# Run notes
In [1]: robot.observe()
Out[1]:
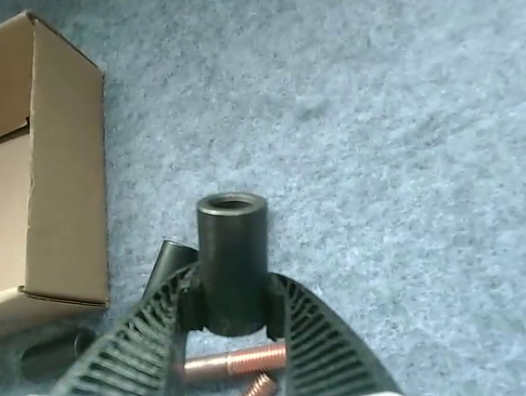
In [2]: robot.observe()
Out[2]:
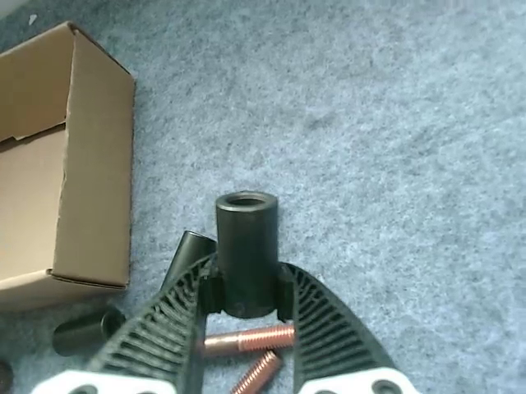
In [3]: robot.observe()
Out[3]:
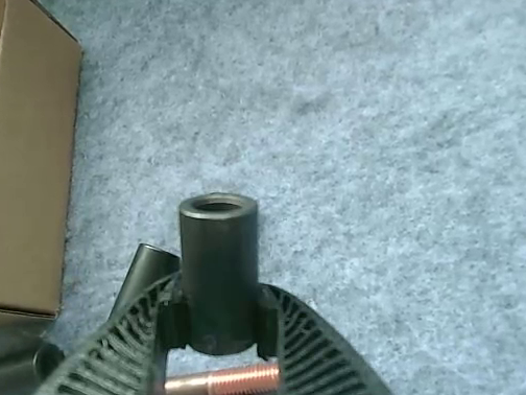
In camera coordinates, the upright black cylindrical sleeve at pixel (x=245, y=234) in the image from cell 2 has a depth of 108 mm.
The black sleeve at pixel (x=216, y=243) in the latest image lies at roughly 107 mm from the camera.
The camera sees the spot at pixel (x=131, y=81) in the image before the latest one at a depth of 262 mm.
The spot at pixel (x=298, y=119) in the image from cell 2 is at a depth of 206 mm.
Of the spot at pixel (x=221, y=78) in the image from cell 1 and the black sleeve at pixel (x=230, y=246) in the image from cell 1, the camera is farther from the spot at pixel (x=221, y=78) in the image from cell 1.
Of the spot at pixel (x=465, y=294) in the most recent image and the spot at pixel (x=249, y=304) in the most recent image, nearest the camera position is the spot at pixel (x=249, y=304) in the most recent image.
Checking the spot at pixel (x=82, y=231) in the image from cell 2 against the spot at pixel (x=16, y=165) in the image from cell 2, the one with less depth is the spot at pixel (x=82, y=231) in the image from cell 2.
